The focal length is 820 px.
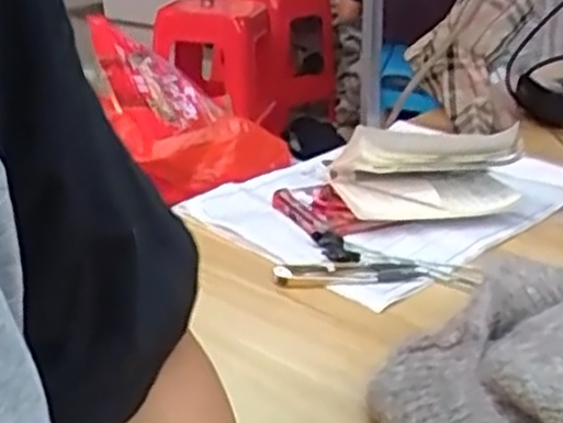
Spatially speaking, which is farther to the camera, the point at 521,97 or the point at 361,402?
the point at 521,97

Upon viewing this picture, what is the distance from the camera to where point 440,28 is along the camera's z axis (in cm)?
87.0

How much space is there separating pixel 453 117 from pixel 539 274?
34.2cm

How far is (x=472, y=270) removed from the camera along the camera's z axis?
55.9 cm

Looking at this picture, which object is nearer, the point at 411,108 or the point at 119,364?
the point at 119,364

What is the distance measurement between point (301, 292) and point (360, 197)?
126 millimetres

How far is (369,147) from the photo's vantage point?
1.949 ft

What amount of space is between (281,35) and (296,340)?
2301 mm

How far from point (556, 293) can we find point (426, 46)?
1.557 feet

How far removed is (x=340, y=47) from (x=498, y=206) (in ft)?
7.17

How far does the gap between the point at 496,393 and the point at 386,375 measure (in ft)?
0.20

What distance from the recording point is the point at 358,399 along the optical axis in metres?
0.44

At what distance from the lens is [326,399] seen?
443 millimetres

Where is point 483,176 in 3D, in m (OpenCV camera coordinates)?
(0.164, -0.028, 0.674)

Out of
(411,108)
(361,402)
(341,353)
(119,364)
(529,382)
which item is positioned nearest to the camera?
(119,364)

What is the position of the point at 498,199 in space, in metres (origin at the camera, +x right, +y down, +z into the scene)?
(0.169, -0.009, 0.642)

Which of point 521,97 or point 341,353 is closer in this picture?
point 341,353

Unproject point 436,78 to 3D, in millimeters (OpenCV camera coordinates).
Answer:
(155, -133, 831)

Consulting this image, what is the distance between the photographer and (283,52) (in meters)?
2.72

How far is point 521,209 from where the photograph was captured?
0.68m

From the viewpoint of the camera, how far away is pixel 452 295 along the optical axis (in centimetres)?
54.9

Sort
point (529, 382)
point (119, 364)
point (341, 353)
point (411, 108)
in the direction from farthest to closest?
point (411, 108) → point (341, 353) → point (529, 382) → point (119, 364)

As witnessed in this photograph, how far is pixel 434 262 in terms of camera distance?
581 mm
